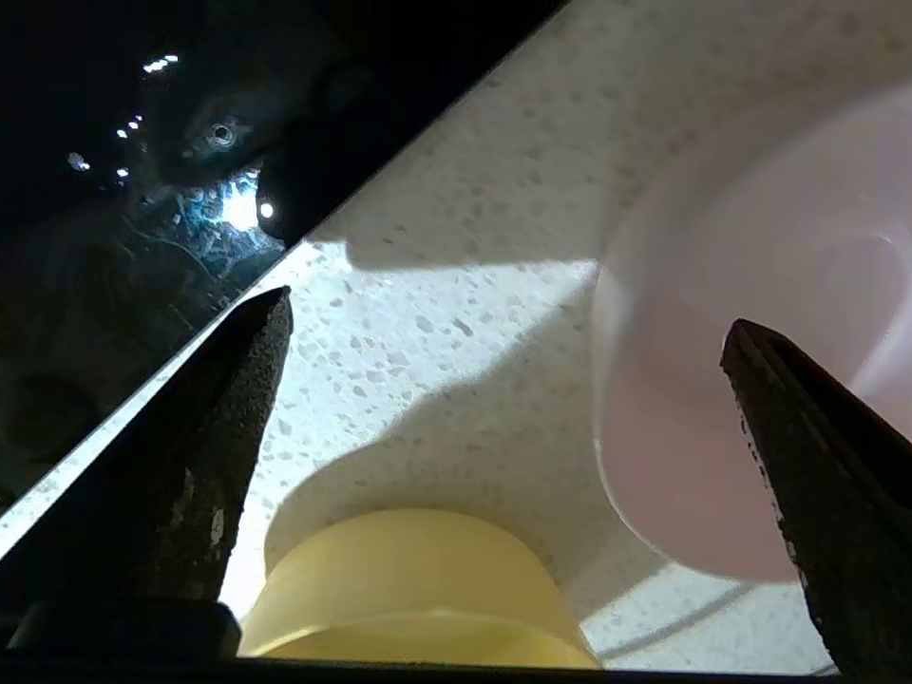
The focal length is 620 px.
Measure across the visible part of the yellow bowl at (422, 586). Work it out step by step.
Physical size ≈ 9.0 cm
Opposite edges: (266, 581), (559, 591)
Size in the image = √((559 - 266)² + (591 - 581)²) = 293 px
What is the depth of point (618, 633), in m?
0.266
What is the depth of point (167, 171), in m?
0.134
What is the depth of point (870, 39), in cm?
14.8
